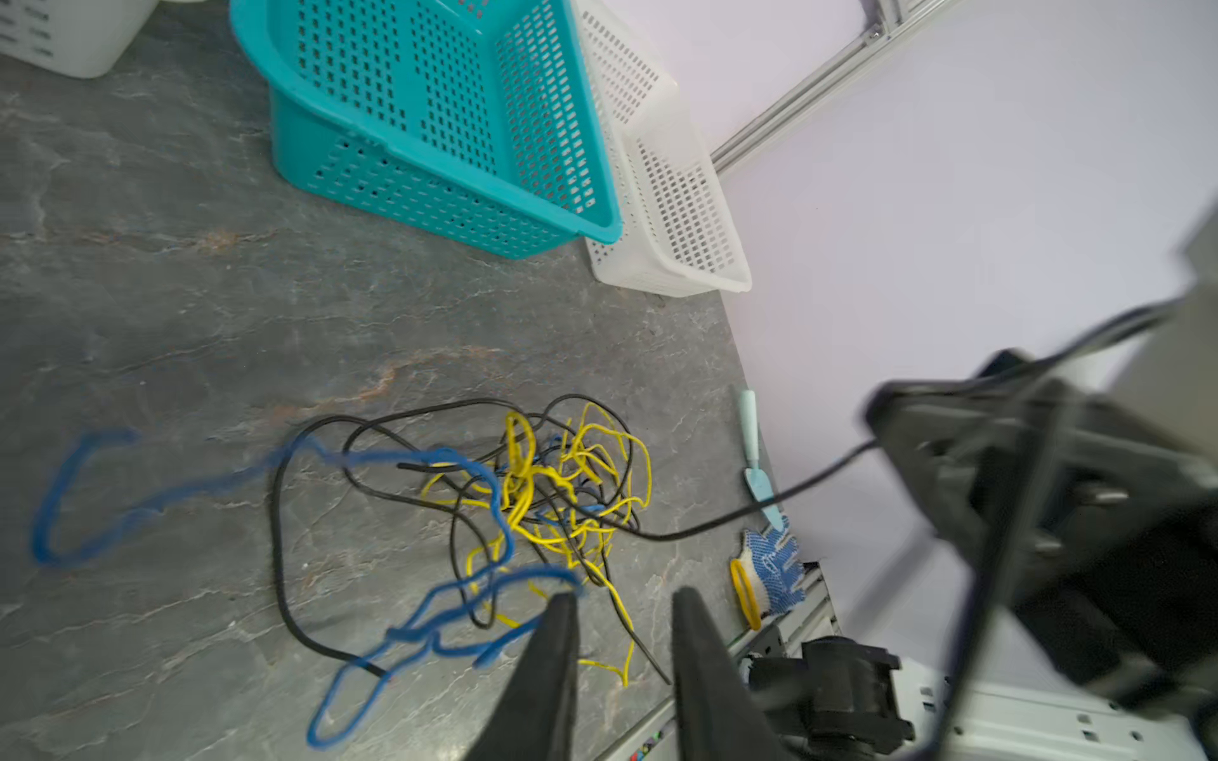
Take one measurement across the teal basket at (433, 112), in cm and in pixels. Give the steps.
Physical size ≈ 25.4 cm
Edge pixels: (271, 129), (599, 129)
Apparent size = 599 − 271 = 328 px
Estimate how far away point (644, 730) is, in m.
0.355
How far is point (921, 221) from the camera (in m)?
0.662
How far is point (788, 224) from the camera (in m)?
0.787
